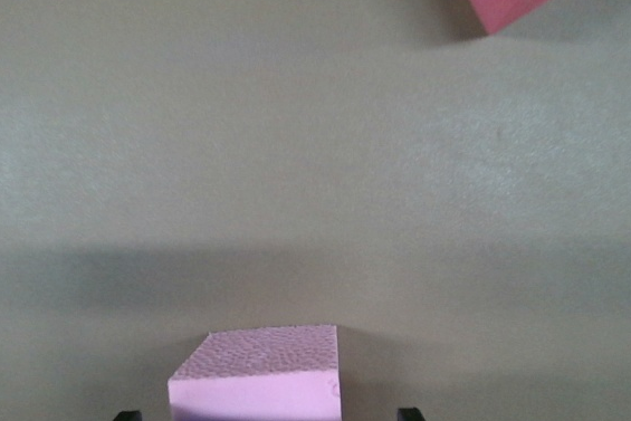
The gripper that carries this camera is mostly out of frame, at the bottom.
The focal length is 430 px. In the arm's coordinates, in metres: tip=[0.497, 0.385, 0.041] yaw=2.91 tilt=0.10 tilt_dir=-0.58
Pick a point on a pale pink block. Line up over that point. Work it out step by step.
Pale pink block: pixel (258, 402)
Where the gripper would land: (271, 414)
Offset right in the image ≈ 0.000 m
Offset up in the image ≈ 0.016 m
Image right, in the arm's axes = (cos(yaw), sin(yaw)) = (cos(2.91), sin(2.91)) = (-0.973, 0.230)
Image up, in the arm's axes = (-sin(yaw), cos(yaw)) = (-0.230, -0.973)
Move = offset right * image right + offset up * image up = 0.000 * (-0.973, 0.230) + 0.016 * (-0.230, -0.973) = (-0.004, -0.016) m
Target = tip + move = (0.497, 0.385) + (-0.004, -0.016) = (0.493, 0.369) m
Distance to move = sqrt((-0.004)^2 + (-0.016)^2) = 0.016 m
Lined up before the move (within 0.02 m)? 0.016 < 0.02, so yes
